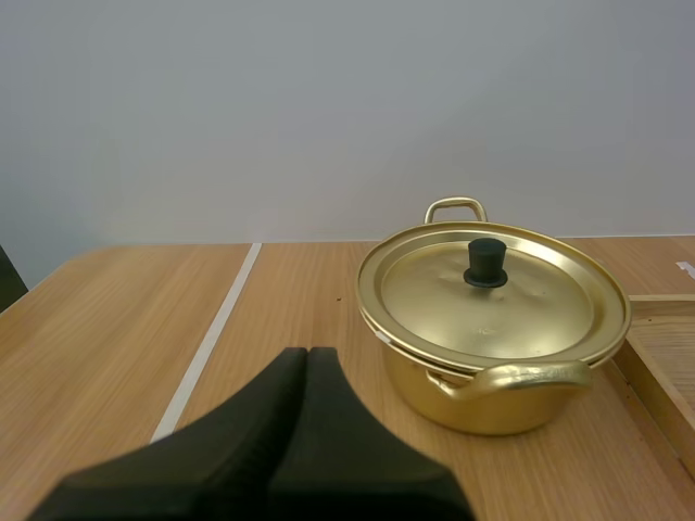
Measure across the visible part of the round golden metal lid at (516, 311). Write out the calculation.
Actual span ≈ 16.5 cm
Edge pixels: (378, 246), (607, 355)
Apparent span = √((607 - 378)² + (355 - 246)²) = 254 px
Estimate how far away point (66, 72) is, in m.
0.41
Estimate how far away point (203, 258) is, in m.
0.47
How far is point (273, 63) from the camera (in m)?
0.39
